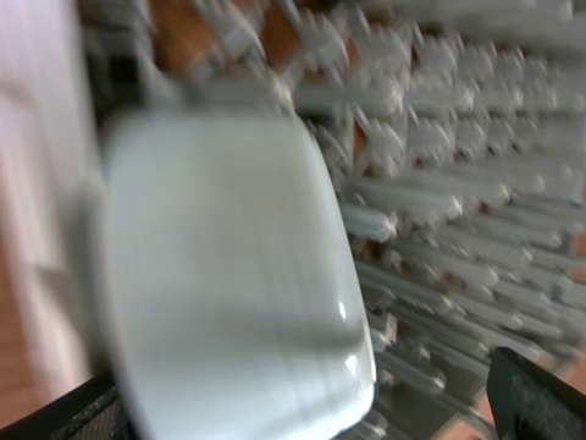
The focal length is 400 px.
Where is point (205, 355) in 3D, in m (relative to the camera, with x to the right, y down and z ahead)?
(-0.017, 0.027, 0.080)

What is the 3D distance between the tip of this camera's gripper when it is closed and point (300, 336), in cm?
1.4

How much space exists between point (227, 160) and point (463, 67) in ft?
0.88

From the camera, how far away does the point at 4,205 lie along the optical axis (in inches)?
6.39

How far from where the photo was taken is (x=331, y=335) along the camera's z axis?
8.8 cm

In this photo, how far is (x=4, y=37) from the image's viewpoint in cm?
10.5

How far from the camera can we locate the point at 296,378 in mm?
87

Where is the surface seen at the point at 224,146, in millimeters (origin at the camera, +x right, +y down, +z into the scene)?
(-16, -17, 95)

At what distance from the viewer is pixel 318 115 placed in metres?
0.23

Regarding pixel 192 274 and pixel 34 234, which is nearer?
pixel 192 274

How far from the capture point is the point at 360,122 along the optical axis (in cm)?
24.5

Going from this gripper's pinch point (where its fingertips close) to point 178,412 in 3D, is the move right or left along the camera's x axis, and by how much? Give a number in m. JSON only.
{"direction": "left", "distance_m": 0.030}

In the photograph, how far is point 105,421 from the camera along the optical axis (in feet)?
0.23

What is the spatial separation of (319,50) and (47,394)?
20.9 centimetres

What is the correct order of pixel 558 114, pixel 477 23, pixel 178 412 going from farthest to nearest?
pixel 558 114 → pixel 477 23 → pixel 178 412

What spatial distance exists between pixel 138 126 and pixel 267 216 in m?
0.04

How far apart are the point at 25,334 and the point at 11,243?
4.0 cm

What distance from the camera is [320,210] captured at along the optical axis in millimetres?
91

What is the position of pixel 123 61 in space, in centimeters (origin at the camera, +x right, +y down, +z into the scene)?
(-6.6, -6.2, 16.0)

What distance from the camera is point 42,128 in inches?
4.32

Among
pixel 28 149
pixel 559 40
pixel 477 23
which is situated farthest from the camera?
pixel 559 40

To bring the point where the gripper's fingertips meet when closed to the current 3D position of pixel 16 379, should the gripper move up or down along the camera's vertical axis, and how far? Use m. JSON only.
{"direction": "down", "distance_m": 0.033}

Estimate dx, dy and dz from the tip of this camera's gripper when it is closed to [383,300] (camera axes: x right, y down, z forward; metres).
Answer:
(0.062, 0.027, 0.207)

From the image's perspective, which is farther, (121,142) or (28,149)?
(28,149)

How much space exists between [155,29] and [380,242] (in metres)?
0.20

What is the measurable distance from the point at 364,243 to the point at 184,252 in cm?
22.3

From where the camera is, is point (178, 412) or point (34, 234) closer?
point (178, 412)
